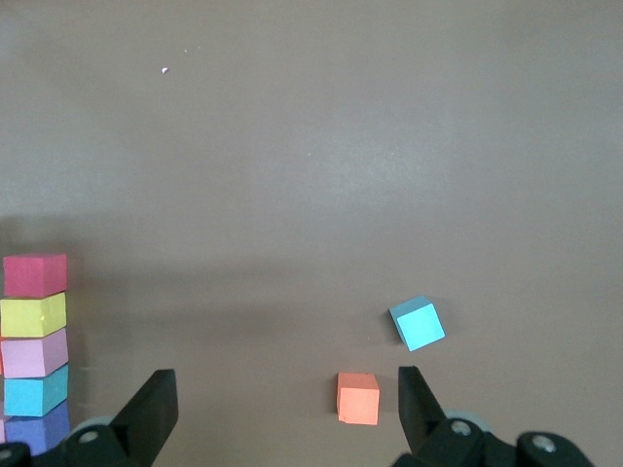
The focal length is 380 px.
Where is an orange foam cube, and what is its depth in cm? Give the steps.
Position in the image: (357, 388)
Opposite edges: (337, 397), (378, 399)
Span in pixels = sqrt((378 - 337)**2 + (399 - 397)**2) = 41 px
True span ~ 6.7 cm
Distance from the camera = focal length * true span / span in pixels = 380 * 6.7 / 41 = 62.1 cm
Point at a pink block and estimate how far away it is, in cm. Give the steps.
Position in the image: (35, 274)
Opposite edges: (35, 254), (35, 297)
Span in pixels = 297 - 254 = 43 px
True span ~ 6.6 cm
Distance from the camera = focal length * true span / span in pixels = 380 * 6.6 / 43 = 58.3 cm
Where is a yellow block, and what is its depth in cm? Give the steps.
Position in the image: (26, 316)
Opposite edges: (31, 298), (34, 336)
Span in pixels = sqrt((34 - 31)**2 + (336 - 298)**2) = 38 px
True span ~ 6.0 cm
Distance from the camera = focal length * true span / span in pixels = 380 * 6.0 / 38 = 60.0 cm
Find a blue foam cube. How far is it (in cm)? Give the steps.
Position in the image: (416, 318)
Opposite edges: (407, 300), (427, 344)
Span in pixels = sqrt((427 - 407)**2 + (344 - 300)**2) = 48 px
True span ~ 7.5 cm
Distance from the camera = focal length * true span / span in pixels = 380 * 7.5 / 48 = 59.4 cm
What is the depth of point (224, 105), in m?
0.61
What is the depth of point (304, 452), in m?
0.66
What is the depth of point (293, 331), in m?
0.64
